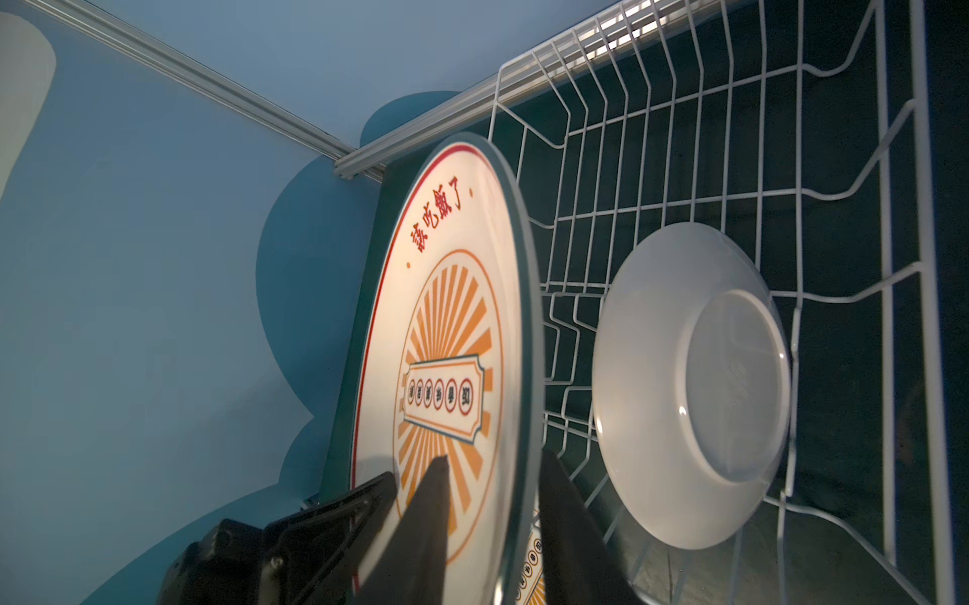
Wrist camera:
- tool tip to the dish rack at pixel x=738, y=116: 15.3 inches.
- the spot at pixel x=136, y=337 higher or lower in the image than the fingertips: Higher.
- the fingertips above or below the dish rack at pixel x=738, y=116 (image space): Below.
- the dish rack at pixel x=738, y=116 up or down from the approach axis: Up.
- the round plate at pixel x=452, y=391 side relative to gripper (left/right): Left.
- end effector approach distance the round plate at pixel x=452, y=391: 1.9 inches.
